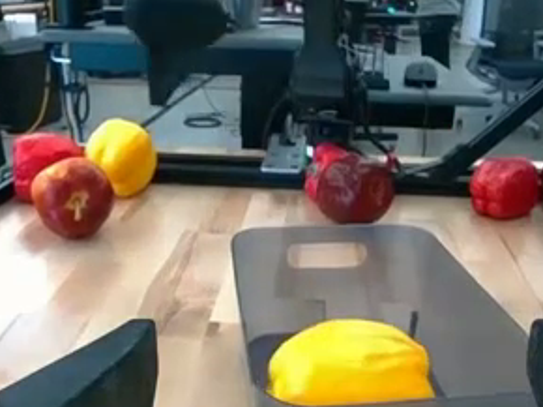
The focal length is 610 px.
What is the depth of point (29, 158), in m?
0.62
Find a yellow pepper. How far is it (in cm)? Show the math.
Location: (122, 150)
Edges: (101, 124), (147, 183)
Span in the image = sqrt((147 - 101)^2 + (183 - 124)^2) = 75 px
Actual span ≈ 8.6 cm
Depth = focal length * actual span / span in the image = 610 * 8.6 / 75 = 69.9 cm
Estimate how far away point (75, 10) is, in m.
1.13
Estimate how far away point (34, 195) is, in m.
0.57
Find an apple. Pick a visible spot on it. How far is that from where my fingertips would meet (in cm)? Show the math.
Where the fingertips would meet: pixel (347, 345), depth ≈ 11.0 cm
Apple: pixel (72, 188), depth ≈ 56.6 cm
Forward = object depth - fingertip depth = 56.6 - 11.0 = 45.6 cm
Right of the fingertips ≈ -21.5 cm
Down from the fingertips ≈ -6.6 cm
Total distance = sqrt(forward^2 + right^2 + down^2) = sqrt(45.6^2 + (-21.5)^2 + (-6.6)^2) = 50.8 cm
